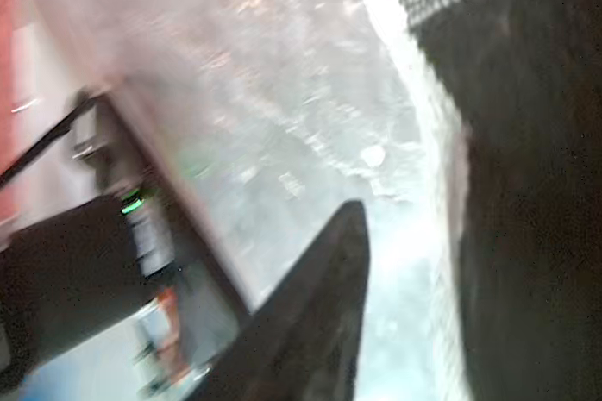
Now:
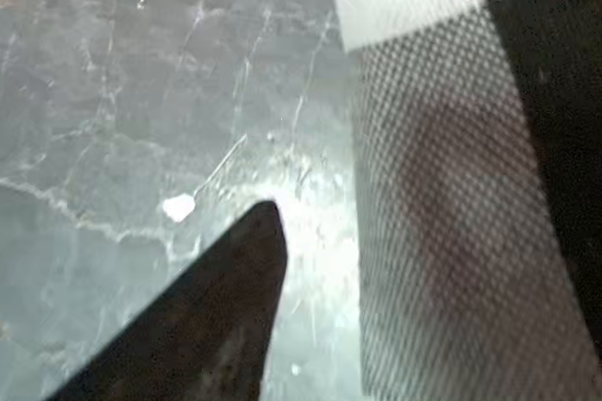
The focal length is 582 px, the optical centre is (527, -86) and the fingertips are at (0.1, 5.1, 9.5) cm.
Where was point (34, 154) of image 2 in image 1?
[299, 113]
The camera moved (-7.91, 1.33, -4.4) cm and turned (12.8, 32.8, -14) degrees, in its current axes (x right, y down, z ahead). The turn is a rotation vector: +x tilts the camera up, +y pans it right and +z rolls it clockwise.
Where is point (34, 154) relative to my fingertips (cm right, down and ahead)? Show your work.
In image 1: (299, 113)
Lens distortion: small
With the camera's turn undone = (299, 113) rotated by (-12.8, -32.8, 14) degrees = (-505, 302)
Parallax in x = -505 - 34 = -539 px
Pixels from centre = -505 - 527 = -1032 px
Depth = (focal length × move right - pixels from centre × move ahead) / parallax = (582 × (-7.91) - (-1032) × (-4.4)) / (-539) = (-4603.62 - 4540.8) / (-539) = -9144.42 / (-539) = 17.0 cm
Right of the camera ≈ -14.4 cm
Down from the camera ≈ 6.6 cm
Offset = (right, down, depth) - fingertips = (-14.4, 6.6, 17.0) - (0.1, 5.1, 9.5) = (-14.5, 1.5, 7.5) cm
Is that point where the fingertips would close? no
